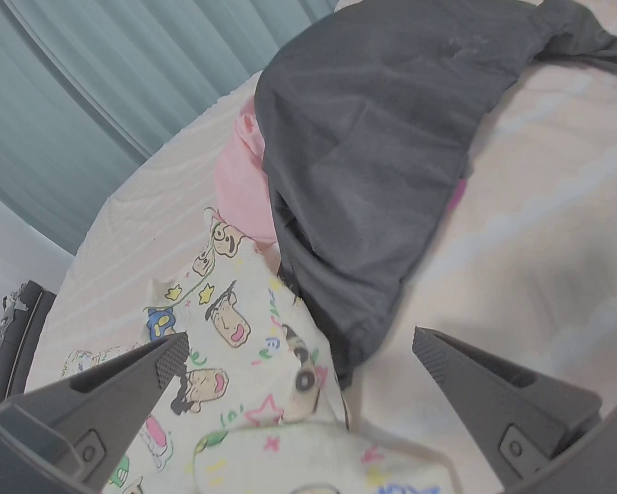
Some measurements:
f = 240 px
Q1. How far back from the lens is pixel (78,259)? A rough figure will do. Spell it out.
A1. seventy-four centimetres

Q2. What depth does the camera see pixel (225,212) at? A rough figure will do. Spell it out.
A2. twenty-two centimetres

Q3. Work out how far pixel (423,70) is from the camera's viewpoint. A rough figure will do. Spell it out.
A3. fourteen centimetres

